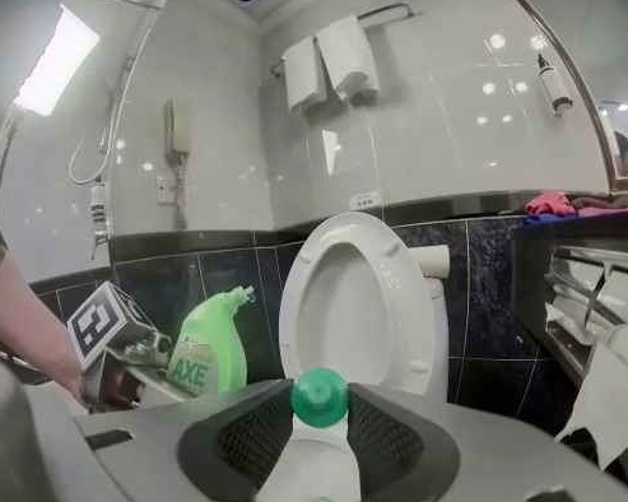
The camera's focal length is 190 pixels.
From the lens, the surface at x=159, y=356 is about 15 cm away.
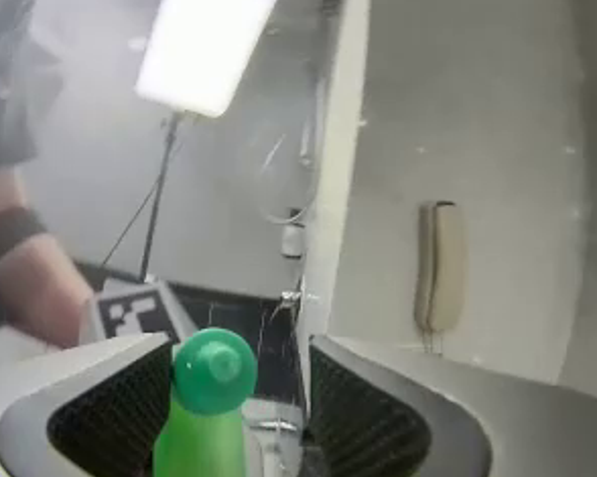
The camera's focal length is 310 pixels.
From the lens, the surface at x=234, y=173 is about 118 cm away.
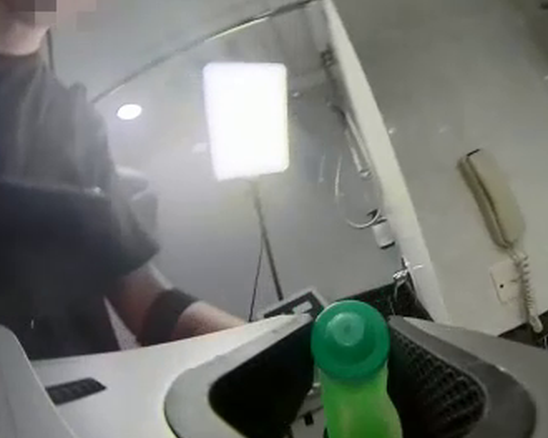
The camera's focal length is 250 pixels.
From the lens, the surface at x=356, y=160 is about 104 cm away.
